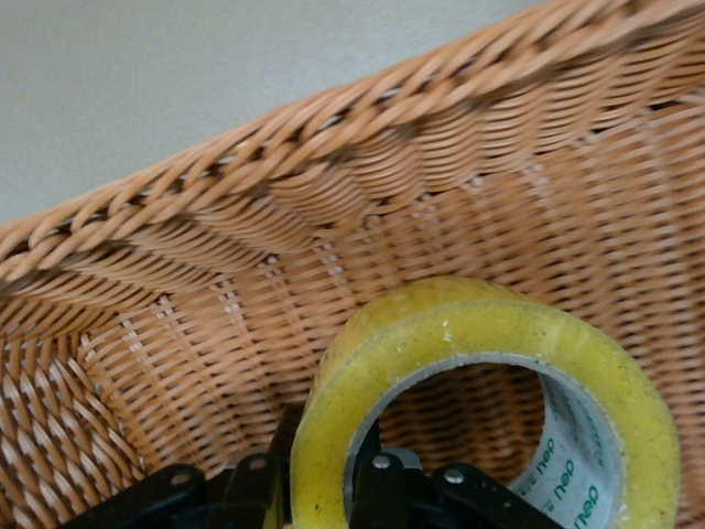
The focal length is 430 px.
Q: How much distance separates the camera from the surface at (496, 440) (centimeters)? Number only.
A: 18.3
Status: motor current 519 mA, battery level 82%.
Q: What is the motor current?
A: The motor current is 519 mA.
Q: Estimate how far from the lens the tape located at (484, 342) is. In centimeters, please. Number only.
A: 10.9
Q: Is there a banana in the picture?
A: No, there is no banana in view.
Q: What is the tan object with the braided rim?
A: It is a woven wicker basket.
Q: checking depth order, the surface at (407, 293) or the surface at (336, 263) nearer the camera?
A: surface at (407, 293)
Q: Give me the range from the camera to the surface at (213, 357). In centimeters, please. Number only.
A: 17.8
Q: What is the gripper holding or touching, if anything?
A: a roll of yellowish tape
